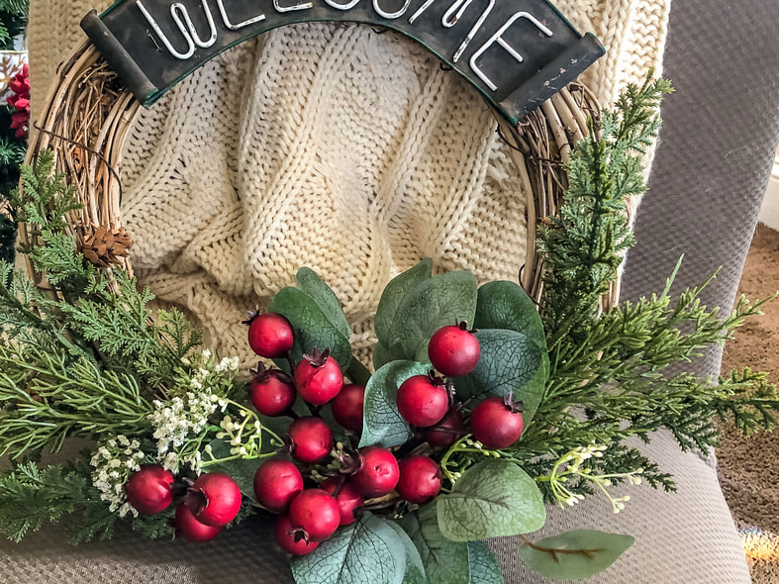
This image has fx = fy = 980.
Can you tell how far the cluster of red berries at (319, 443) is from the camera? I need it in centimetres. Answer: Looks like 54.5cm.
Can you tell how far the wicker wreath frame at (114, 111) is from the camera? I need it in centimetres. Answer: Looks like 61.9cm.
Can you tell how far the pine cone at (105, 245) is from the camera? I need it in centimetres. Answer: Looks like 57.5cm.
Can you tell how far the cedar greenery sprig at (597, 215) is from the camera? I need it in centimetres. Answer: Looks like 52.1cm.
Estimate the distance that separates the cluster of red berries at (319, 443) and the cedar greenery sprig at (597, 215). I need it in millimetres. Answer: Looks like 195mm.
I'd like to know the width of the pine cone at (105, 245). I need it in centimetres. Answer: Close to 3.0cm.
